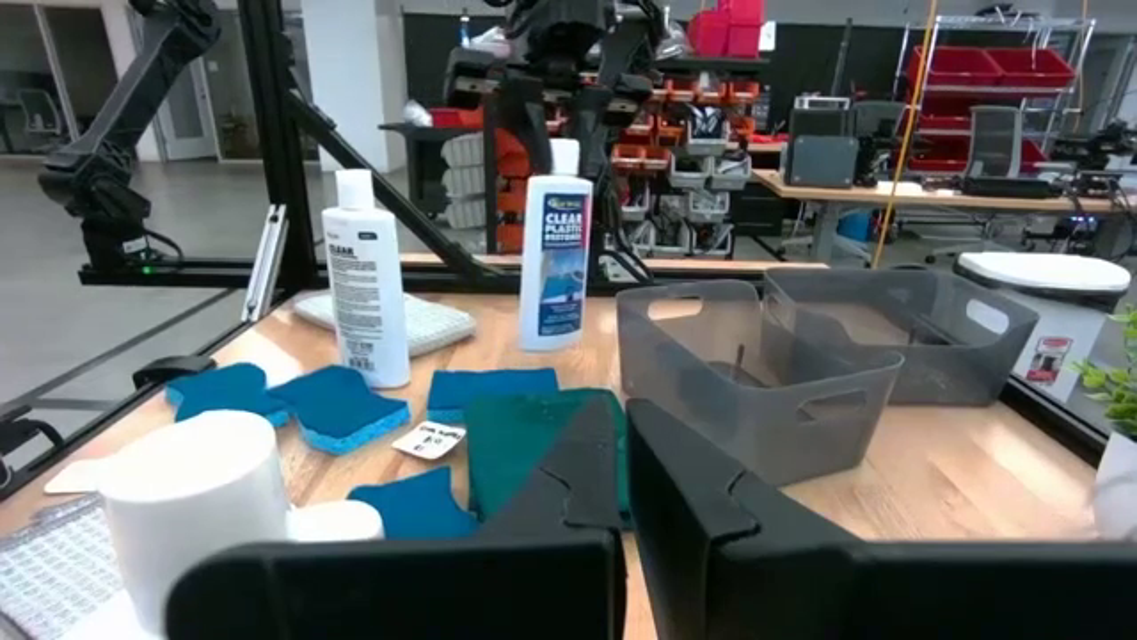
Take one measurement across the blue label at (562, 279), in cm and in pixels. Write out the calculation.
True size ≈ 12.6 cm
Opposite edges: (561, 335), (566, 193)
Apparent size = √((566 - 561)² + (335 - 193)²) = 142 px
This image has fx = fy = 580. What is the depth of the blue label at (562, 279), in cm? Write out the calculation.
Depth = focal length × true size / apparent size = 580 × 12.6 / 142 = 51.5 cm
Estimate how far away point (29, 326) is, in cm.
263.0
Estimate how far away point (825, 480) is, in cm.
38.3
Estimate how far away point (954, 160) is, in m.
3.616
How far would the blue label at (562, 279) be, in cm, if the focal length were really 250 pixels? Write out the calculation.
Depth = focal length × true size / apparent size = 250 × 12.6 / 142 = 22.2 cm
